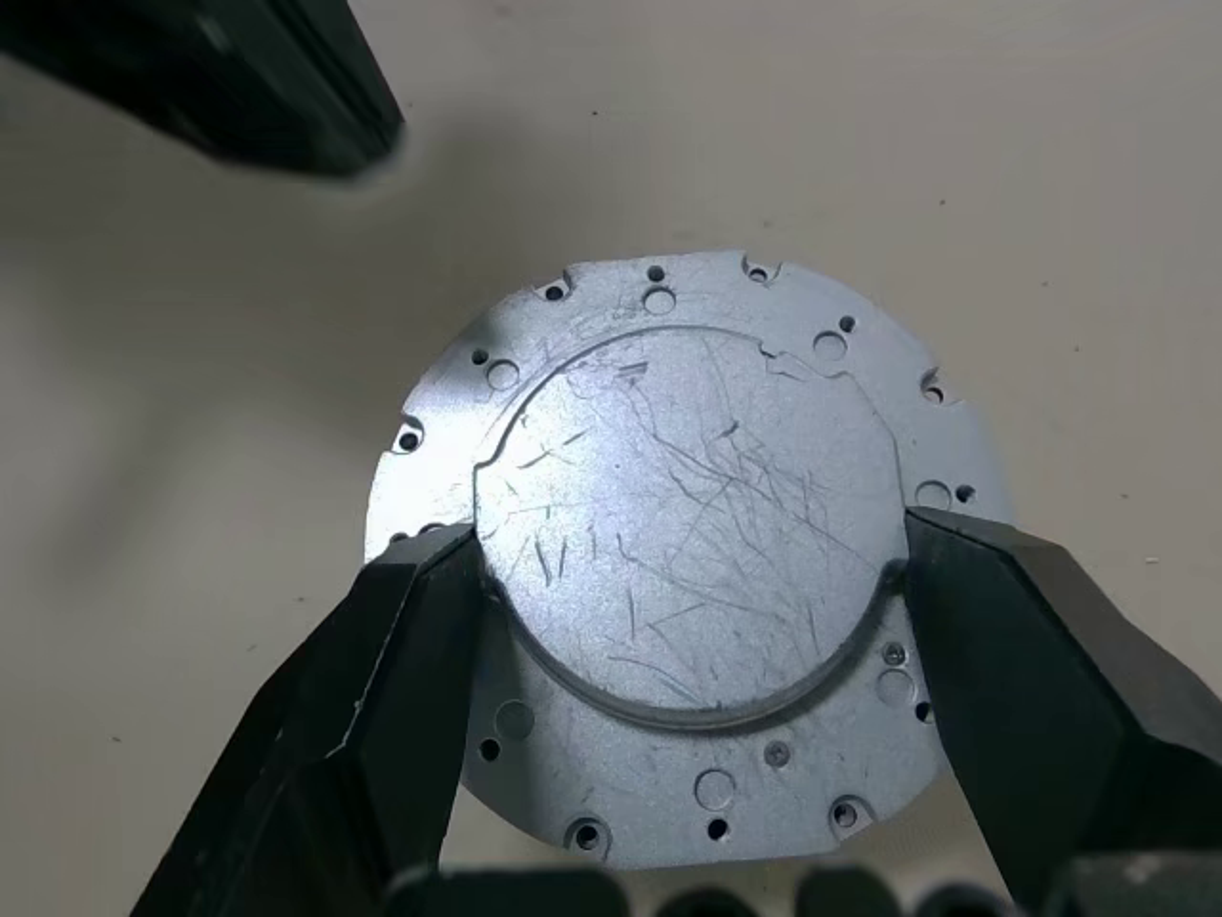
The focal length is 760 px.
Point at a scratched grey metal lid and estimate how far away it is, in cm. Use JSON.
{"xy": [684, 444], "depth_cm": 9.9}
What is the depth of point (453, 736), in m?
0.084
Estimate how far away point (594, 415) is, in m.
0.102
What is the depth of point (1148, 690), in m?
0.061
